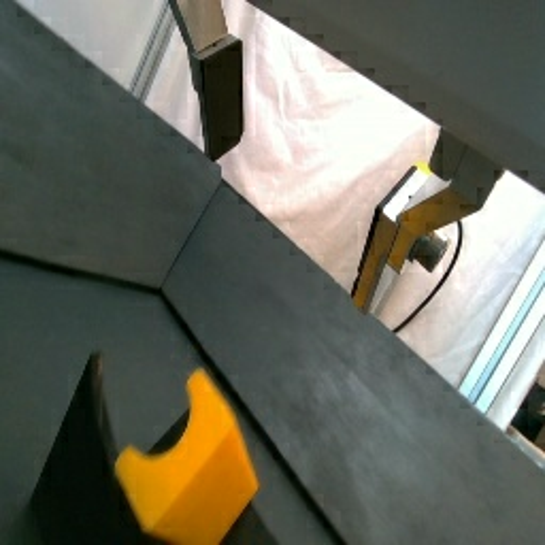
**Question:** how far apart the surface at x=350, y=409 and the surface at x=339, y=156
Round it.
**Answer:** 14 inches

**Question:** From the camera, how far is the surface at x=350, y=409? Round it.
**Answer:** 15 inches

**Question:** the depth at the surface at x=243, y=333? Round it.
**Answer:** 17 inches

**Question:** Which of these two is further from the camera: the surface at x=177, y=469, the surface at x=416, y=324?
**Answer:** the surface at x=416, y=324

